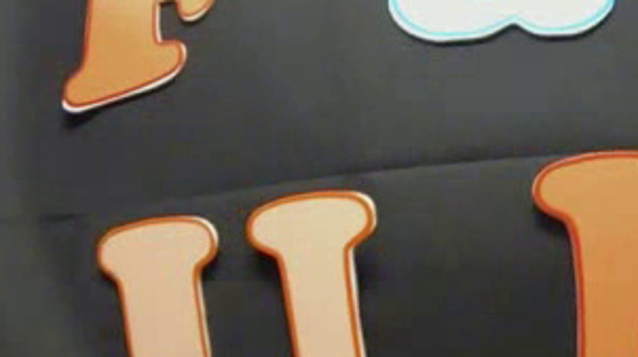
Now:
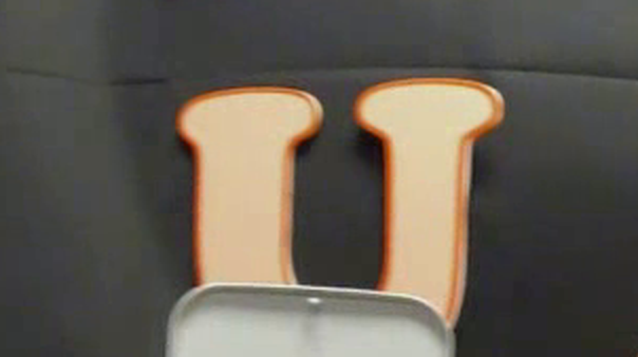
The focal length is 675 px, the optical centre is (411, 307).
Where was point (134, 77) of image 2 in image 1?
[52, 214]
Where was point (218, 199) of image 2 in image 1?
[143, 328]
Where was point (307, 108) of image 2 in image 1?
[205, 234]
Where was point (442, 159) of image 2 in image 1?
[329, 271]
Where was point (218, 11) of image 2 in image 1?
[116, 140]
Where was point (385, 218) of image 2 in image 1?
[290, 332]
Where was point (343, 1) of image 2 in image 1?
[224, 118]
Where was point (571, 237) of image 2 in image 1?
[463, 324]
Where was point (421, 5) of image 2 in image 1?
[295, 112]
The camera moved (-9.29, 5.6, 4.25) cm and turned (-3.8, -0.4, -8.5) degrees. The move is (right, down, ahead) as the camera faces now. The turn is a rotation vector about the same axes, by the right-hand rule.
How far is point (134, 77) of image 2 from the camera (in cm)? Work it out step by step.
Same point in image 1: (52, 214)
Lens distortion: too large to triangulate
Estimated depth ≈ 70.9 cm
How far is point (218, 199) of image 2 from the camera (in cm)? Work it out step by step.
Same point in image 1: (143, 328)
Lens distortion: too large to triangulate
Estimated depth ≈ 69.4 cm
